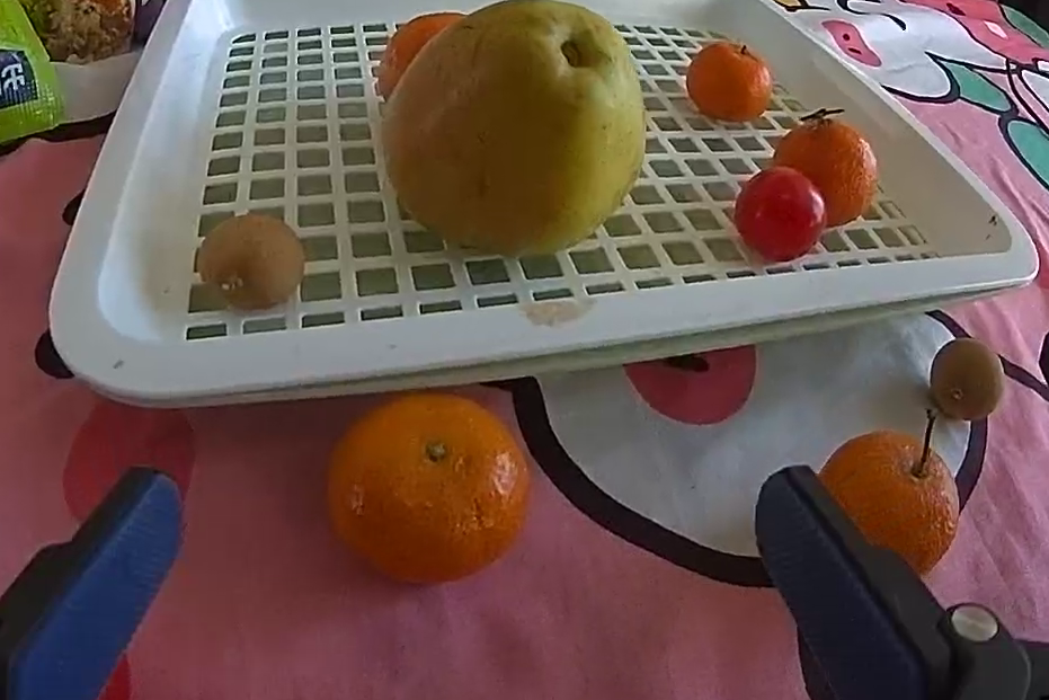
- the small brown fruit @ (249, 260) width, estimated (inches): 1.0
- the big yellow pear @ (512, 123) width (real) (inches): 2.7
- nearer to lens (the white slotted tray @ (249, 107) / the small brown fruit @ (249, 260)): small brown fruit
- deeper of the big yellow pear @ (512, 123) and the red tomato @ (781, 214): red tomato
